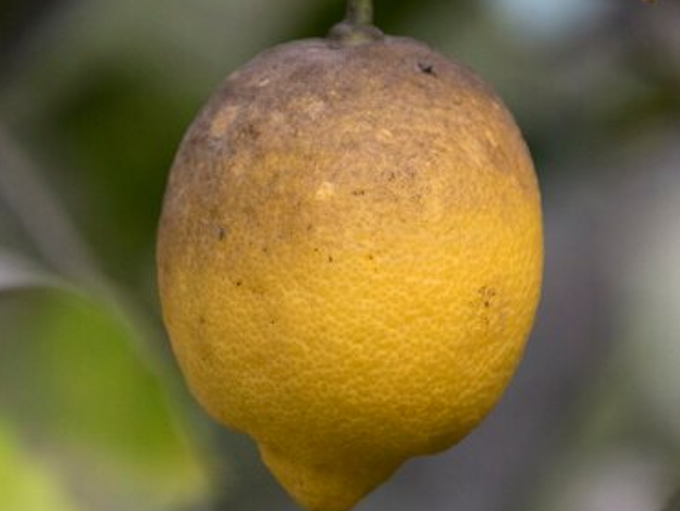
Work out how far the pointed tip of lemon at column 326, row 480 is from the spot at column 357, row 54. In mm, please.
79 mm
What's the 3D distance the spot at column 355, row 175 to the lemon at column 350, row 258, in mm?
15 mm
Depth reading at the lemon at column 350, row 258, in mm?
535 mm
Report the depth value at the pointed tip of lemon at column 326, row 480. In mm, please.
569 mm
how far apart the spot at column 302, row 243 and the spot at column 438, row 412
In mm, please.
44 mm
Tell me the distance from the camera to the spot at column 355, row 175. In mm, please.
531 mm
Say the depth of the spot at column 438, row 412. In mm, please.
556 mm
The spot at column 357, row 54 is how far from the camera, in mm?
548 mm
